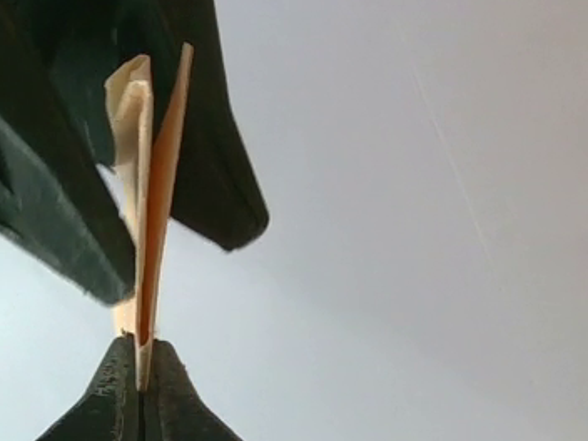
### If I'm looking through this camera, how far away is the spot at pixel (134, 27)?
Approximately 164mm.

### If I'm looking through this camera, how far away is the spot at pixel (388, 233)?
Approximately 705mm.

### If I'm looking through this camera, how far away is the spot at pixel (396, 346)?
Approximately 685mm.

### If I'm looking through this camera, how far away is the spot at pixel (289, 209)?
Approximately 730mm.

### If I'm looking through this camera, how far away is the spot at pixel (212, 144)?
Approximately 155mm.

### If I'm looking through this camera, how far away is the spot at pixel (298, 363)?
Approximately 702mm.

